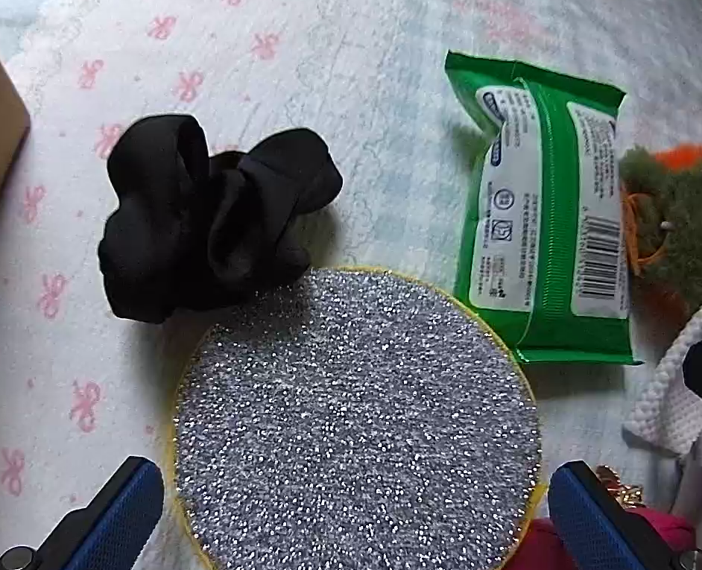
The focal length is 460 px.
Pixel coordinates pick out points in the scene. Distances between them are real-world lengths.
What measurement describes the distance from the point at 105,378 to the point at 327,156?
0.09 m

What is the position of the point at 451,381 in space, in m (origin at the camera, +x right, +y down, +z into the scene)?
(0.029, 0.028, 0.129)

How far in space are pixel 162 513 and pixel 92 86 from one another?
0.509ft

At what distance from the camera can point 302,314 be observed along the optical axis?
0.13 meters

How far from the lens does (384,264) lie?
0.14 meters

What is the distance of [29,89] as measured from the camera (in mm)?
144

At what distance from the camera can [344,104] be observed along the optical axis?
16.3 cm

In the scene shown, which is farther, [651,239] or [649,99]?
[649,99]

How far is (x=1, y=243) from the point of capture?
0.409 ft

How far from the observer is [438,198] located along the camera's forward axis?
15.7cm

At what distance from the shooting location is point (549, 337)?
0.436ft

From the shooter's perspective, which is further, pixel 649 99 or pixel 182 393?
pixel 649 99

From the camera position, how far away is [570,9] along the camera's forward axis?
22.1 centimetres

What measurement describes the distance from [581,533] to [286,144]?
124 millimetres

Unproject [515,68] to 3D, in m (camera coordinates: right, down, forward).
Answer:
(0.059, -0.080, 0.147)

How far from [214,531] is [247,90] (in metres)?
0.15

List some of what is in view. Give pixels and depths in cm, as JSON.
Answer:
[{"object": "round silver glitter sponge", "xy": [355, 439], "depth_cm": 12.1}, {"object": "black scrunchie", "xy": [209, 223], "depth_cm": 10.3}, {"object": "orange-and-green plush", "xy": [694, 212], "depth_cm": 12.7}, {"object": "green wipes pack", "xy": [548, 212], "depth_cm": 13.1}]

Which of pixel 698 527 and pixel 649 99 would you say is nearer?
pixel 698 527
